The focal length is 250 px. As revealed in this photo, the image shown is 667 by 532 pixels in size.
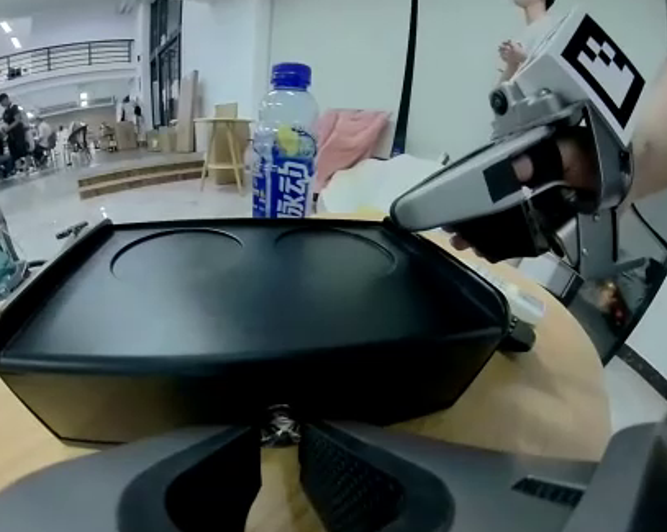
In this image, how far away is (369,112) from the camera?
6.359ft

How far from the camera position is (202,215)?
5.554 feet

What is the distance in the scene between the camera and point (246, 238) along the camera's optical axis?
165mm

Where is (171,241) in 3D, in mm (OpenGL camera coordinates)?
(-107, 19, -144)

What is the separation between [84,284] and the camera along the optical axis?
0.09m

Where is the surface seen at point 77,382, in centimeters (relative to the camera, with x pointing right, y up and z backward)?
(-9.1, -4.1, -5.4)

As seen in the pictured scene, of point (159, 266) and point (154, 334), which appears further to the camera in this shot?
point (159, 266)

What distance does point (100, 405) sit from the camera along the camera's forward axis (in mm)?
69

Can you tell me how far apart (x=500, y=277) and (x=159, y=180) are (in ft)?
11.19

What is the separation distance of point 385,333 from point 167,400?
100 millimetres

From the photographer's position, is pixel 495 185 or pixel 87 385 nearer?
pixel 87 385

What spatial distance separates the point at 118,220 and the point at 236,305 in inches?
82.01

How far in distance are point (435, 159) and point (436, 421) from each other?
83.90 inches

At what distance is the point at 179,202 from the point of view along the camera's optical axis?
1923mm

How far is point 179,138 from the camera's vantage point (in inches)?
135.09

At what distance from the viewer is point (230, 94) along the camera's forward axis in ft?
9.25

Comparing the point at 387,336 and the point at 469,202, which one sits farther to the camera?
the point at 469,202

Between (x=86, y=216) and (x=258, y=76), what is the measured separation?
95.40 inches

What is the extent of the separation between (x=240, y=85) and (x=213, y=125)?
1122 mm

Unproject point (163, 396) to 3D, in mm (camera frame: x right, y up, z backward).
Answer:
(-67, -53, -76)

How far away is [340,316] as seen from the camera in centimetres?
11.3
